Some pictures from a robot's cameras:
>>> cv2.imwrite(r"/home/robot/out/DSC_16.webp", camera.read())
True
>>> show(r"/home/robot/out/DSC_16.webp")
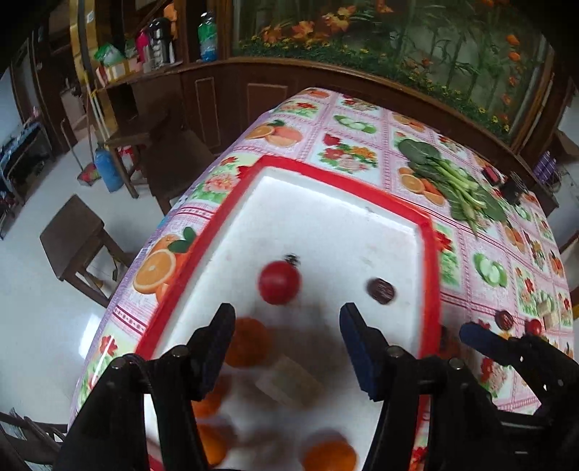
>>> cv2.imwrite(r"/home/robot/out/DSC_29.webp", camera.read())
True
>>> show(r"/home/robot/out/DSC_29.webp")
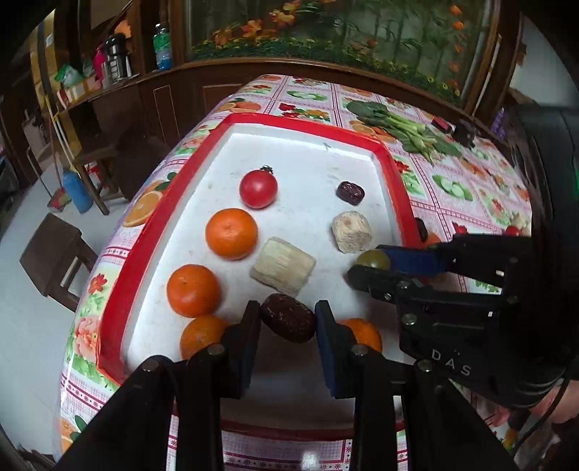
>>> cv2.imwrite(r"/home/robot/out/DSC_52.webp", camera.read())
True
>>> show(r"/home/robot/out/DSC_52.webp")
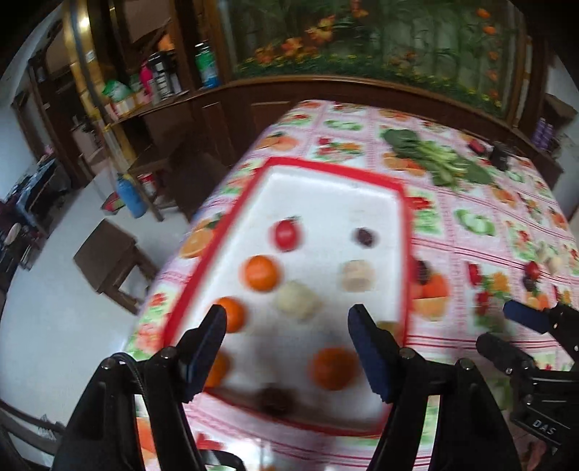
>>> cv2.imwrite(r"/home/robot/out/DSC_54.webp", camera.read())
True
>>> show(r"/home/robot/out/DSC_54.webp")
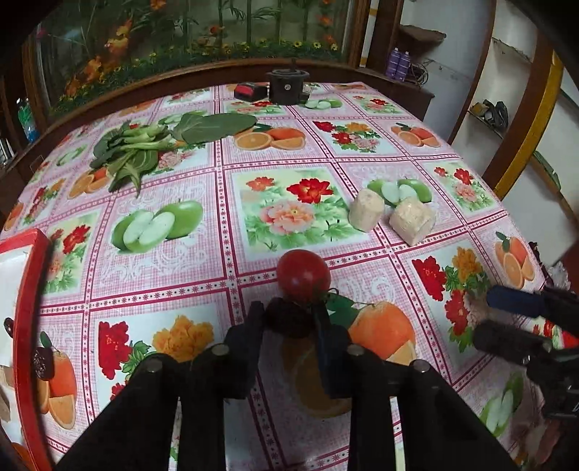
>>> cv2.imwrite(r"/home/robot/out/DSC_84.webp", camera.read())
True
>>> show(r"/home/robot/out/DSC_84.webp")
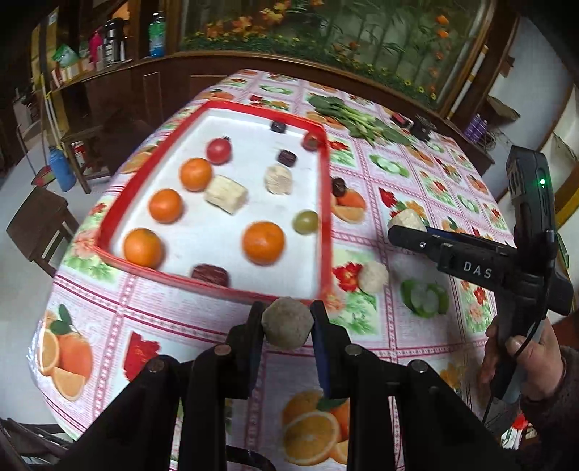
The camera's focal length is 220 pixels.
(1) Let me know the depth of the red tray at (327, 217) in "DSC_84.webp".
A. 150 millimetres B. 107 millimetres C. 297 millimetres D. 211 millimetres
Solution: D.
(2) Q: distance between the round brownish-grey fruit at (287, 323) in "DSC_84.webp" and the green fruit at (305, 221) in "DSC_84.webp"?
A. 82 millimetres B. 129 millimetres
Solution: B.
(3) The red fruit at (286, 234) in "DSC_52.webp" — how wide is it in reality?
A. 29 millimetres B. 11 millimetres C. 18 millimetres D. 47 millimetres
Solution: A.
